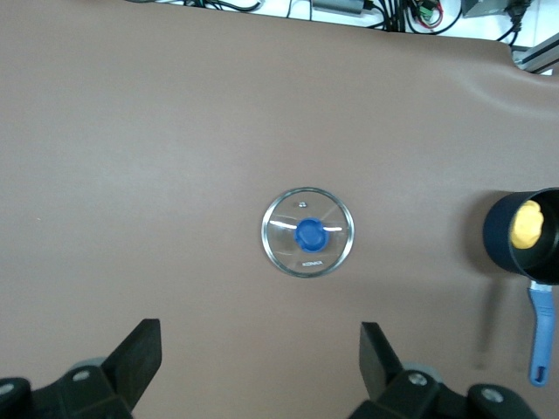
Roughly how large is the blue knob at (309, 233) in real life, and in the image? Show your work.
True size: about 6.1 cm
Edges: (301, 220), (320, 249)
Size in pixels = sqrt((320 - 301)^2 + (249 - 220)^2) = 35 px
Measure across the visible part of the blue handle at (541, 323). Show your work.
True size: about 17.0 cm
Edges: (541, 285), (542, 386)
Size in pixels = sqrt((542 - 541)^2 + (386 - 285)^2) = 101 px
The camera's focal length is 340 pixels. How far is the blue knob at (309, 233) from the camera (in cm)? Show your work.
Depth = focal length * true size / size in pixels = 340 * 6.1 / 35 = 59.3 cm
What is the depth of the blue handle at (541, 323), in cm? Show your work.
Depth = focal length * true size / size in pixels = 340 * 17.0 / 101 = 57.2 cm
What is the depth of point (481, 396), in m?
0.096
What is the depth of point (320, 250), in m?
0.646
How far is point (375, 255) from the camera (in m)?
0.654
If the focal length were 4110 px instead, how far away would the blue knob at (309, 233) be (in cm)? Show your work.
Depth = focal length * true size / size in pixels = 4110 * 6.1 / 35 = 716.3 cm
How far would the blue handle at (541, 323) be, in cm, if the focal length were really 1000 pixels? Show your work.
Depth = focal length * true size / size in pixels = 1000 * 17.0 / 101 = 168.3 cm
